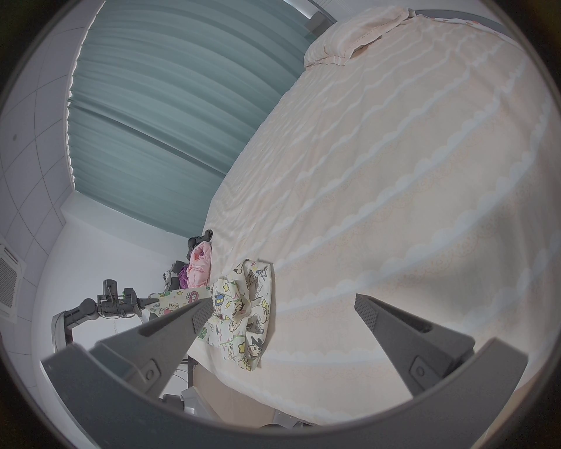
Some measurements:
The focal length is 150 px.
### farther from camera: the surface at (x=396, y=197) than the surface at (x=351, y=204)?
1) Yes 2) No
2

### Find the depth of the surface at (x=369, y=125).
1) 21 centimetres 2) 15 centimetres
1

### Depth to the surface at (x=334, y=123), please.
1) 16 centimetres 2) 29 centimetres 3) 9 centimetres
2

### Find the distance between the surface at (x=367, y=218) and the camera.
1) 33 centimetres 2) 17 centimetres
2

